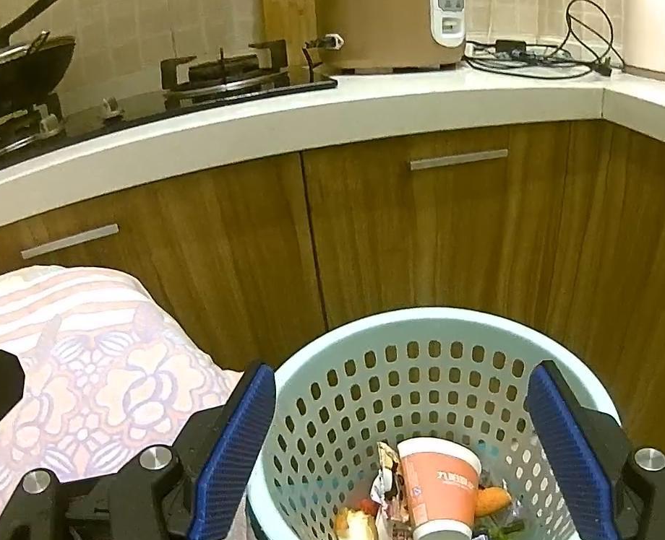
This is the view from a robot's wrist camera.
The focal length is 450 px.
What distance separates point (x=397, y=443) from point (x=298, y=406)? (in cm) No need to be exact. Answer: Just about 15cm.
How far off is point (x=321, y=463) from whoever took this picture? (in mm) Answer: Somewhere near 389mm.
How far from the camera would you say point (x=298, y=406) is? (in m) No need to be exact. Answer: Close to 0.36m.
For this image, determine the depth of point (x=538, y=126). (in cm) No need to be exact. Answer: I'd estimate 54cm.
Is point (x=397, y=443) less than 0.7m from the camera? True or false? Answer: true
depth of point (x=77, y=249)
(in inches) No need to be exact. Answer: Looks like 19in.
